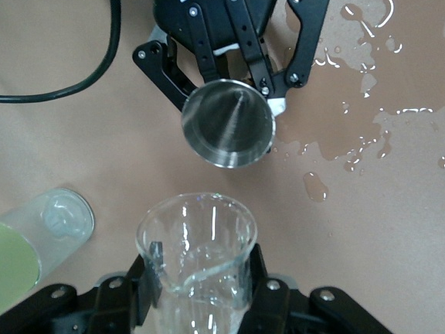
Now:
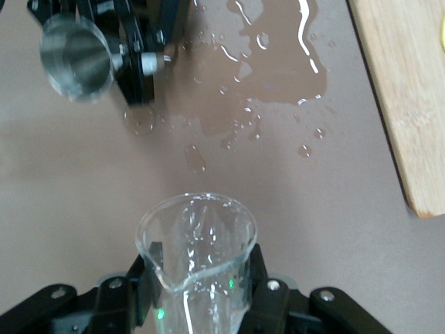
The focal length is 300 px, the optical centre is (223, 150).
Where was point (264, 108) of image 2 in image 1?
[394, 121]
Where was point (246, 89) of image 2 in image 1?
[371, 103]
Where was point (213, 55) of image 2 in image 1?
[329, 71]
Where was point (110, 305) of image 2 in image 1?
on the gripper
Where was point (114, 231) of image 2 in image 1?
hidden
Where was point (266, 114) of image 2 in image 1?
[396, 127]
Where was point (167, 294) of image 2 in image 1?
moved
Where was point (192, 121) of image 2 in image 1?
[309, 146]
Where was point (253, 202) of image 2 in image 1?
[386, 224]
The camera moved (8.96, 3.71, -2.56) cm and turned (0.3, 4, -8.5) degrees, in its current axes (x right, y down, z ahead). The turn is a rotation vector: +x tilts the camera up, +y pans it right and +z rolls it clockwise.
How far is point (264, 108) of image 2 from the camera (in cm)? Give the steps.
Match in image 1: (394, 121)
Lens distortion: small
Without the rotation = (394, 121) rotated by (-0.3, -4, 8.5) degrees = (369, 147)
Parallax in x = 369 - 264 = 105 px
Pixels from centre = 369 - 223 = 146 px
Depth = (focal length * move right - pixels from centre * move ahead) / parallax = (300 * 8.96 - 146 * (-2.56)) / 105 = (2688 - (-373.76)) / 105 = 3061.76 / 105 = 29.2 cm
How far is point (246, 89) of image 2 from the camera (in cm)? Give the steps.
Match in image 1: (371, 103)
Lens distortion: small
Without the rotation = (371, 103) rotated by (-0.3, -4, 8.5) degrees = (351, 126)
Parallax in x = 351 - 246 = 105 px
Pixels from centre = 351 - 223 = 128 px
Depth = (focal length * move right - pixels from centre * move ahead) / parallax = (300 * 8.96 - 128 * (-2.56)) / 105 = (2688 - (-327.68)) / 105 = 3015.68 / 105 = 28.7 cm
